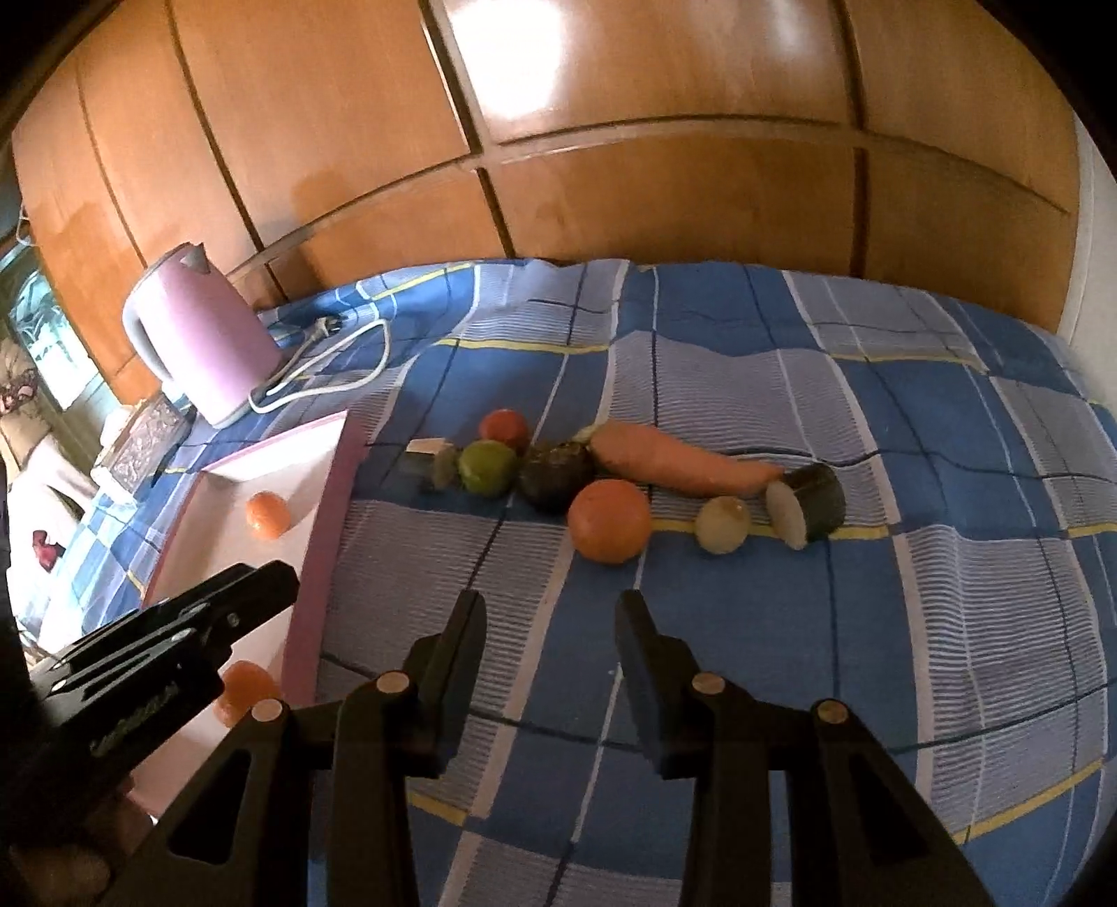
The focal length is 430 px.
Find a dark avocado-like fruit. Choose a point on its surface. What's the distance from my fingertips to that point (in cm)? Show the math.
Where the fingertips would meet: pixel (552, 604), depth ~ 12.9 cm
Dark avocado-like fruit: pixel (556, 471), depth ~ 22.1 cm
Forward = object depth - fingertip depth = 22.1 - 12.9 = 9.2 cm
Right of the fingertips ~ 0.2 cm
Down from the fingertips ~ -4.4 cm
Distance = sqrt(forward**2 + right**2 + down**2) = sqrt(9.2**2 + 0.2**2 + (-4.4)**2) = 10.2 cm
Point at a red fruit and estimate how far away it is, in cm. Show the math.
Location: (505, 428)
Edges: (483, 418), (530, 438)
Size in the image = sqrt((530 - 483)**2 + (438 - 418)**2) = 51 px
Actual size ~ 3.2 cm
Depth = focal length * actual size / size in the image = 430 * 3.2 / 51 = 27.0 cm
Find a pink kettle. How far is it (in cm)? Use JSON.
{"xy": [203, 335], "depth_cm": 36.2}
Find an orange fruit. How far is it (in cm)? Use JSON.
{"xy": [267, 515], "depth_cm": 25.2}
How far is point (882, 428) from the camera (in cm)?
19.4
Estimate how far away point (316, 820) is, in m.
0.123
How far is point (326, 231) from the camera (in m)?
0.433
